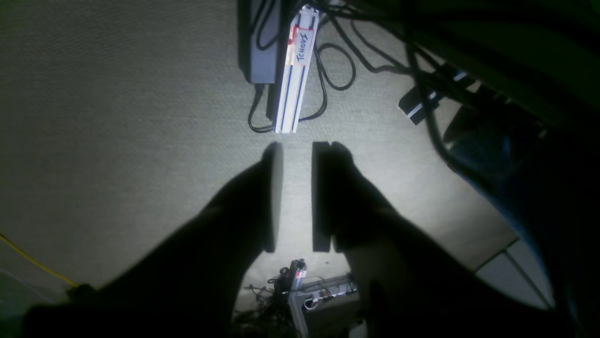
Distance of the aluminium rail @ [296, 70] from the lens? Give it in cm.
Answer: 54.6
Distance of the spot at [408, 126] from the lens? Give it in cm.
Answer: 83.9
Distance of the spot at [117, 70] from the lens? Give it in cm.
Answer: 52.5
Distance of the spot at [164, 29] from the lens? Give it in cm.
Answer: 50.0
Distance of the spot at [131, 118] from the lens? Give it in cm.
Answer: 59.8
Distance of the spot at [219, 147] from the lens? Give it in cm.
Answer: 71.1
